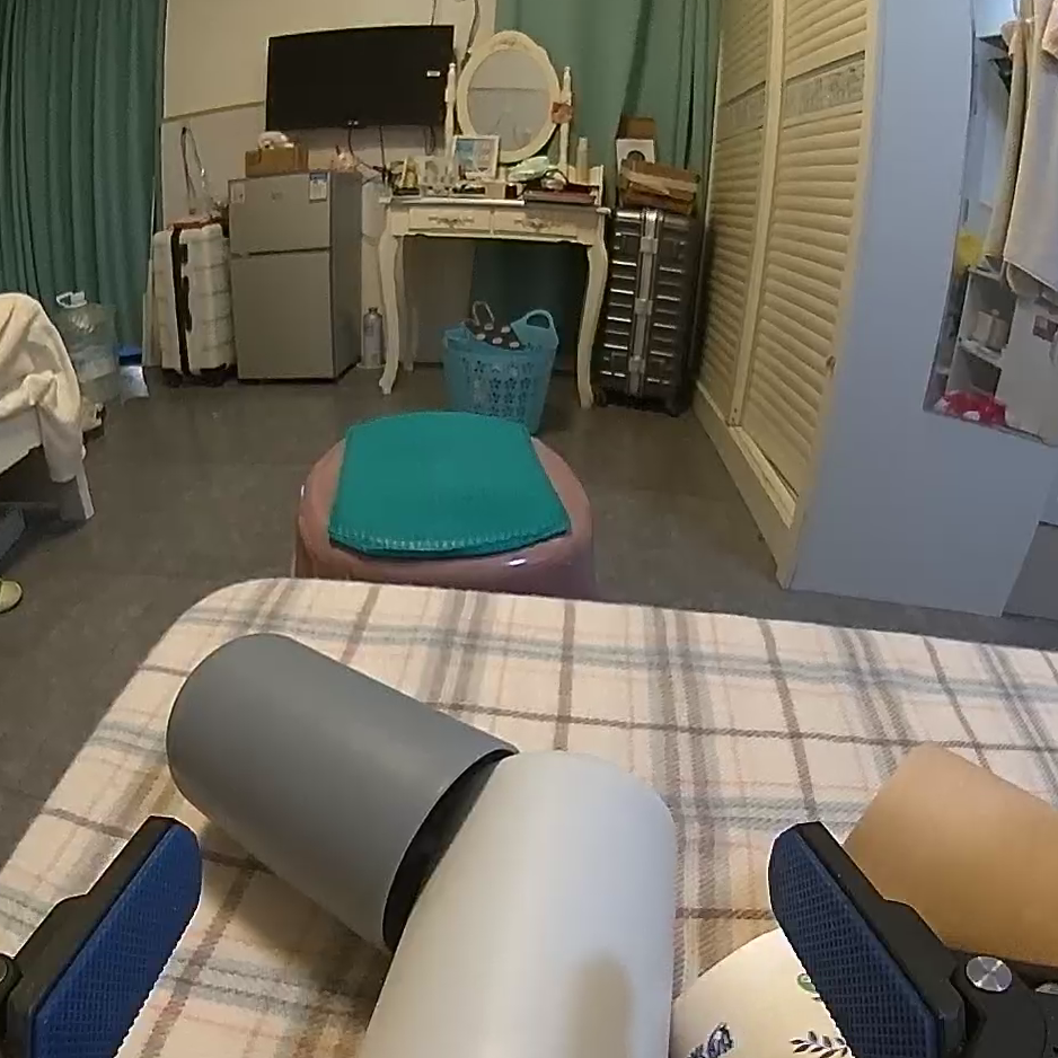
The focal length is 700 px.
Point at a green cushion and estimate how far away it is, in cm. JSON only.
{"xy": [430, 485], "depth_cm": 58.4}
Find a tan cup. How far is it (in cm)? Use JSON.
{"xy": [1001, 872], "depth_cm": 14.2}
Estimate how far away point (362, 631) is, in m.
0.339
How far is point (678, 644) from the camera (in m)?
0.339
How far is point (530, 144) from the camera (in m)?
2.091
